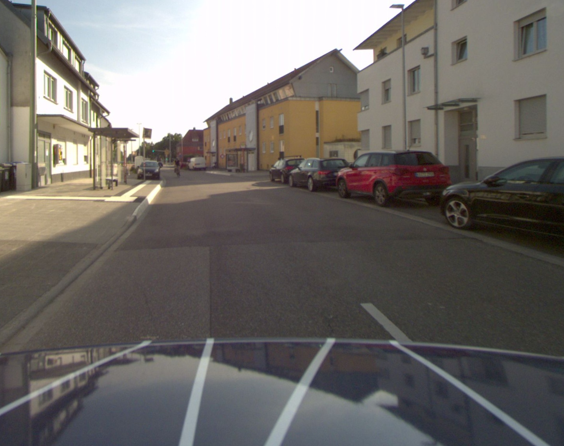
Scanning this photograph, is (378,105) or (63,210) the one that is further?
(378,105)

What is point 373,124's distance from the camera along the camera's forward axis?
2427 cm

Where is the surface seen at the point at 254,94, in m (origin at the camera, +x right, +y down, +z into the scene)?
(-3.95, -18.24, 49.14)

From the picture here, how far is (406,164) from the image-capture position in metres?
10.2

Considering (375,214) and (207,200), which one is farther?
(207,200)

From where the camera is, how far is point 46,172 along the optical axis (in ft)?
47.3

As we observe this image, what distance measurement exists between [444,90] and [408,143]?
3.81 metres

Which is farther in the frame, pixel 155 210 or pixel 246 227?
pixel 155 210

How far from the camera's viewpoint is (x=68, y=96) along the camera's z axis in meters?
18.4

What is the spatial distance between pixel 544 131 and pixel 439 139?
16.8 feet

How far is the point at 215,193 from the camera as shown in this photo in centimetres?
1555

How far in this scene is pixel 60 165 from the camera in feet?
52.2

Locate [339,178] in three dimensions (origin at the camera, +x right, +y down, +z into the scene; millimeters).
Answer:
(1910, -1603, 13161)

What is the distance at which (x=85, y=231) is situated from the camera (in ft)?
24.3

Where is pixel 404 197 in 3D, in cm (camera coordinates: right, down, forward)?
(306, -73, 1014)

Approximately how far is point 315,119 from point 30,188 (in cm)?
2975

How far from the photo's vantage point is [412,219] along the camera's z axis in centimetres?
932

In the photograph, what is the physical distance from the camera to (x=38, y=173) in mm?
13458

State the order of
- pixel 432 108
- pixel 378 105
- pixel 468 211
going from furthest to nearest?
pixel 378 105
pixel 432 108
pixel 468 211

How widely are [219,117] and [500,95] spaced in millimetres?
53947

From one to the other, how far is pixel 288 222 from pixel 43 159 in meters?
12.6

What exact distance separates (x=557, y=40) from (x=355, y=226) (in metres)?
9.31

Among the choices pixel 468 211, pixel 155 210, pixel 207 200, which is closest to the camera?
pixel 468 211
